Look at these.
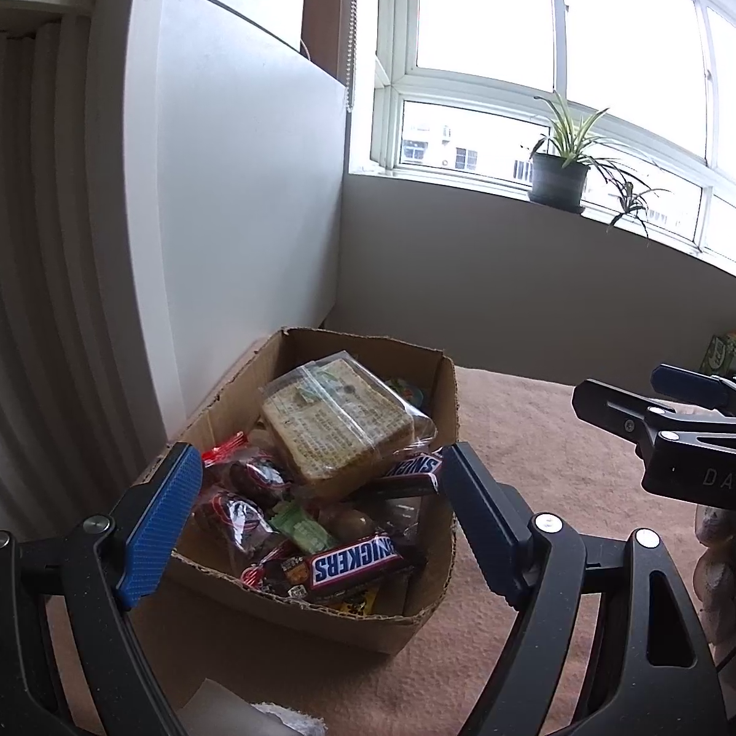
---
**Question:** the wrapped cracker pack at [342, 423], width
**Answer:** 0.089 meters

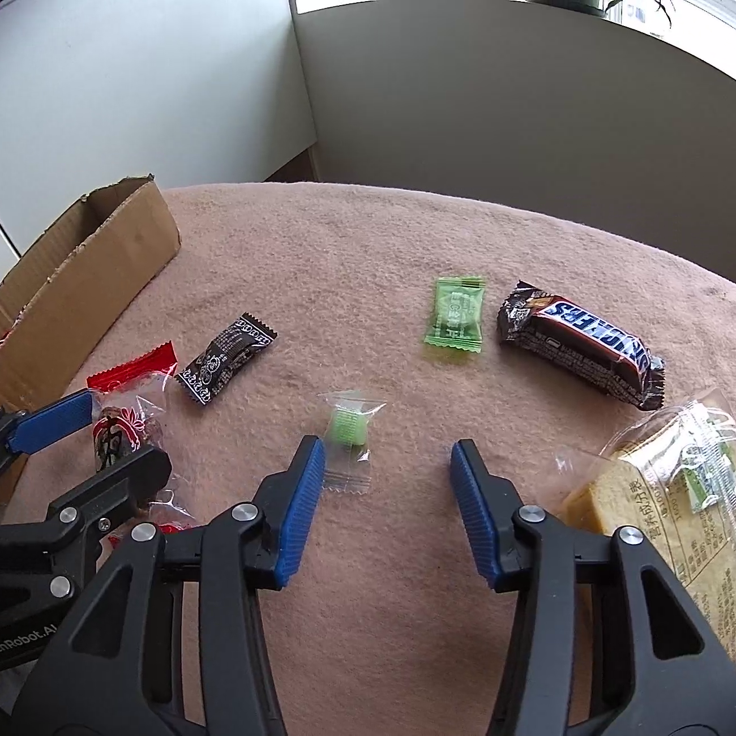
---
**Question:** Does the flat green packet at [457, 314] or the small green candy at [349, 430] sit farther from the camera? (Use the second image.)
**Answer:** The flat green packet

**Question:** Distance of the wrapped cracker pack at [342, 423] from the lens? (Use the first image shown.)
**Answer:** 0.246 meters

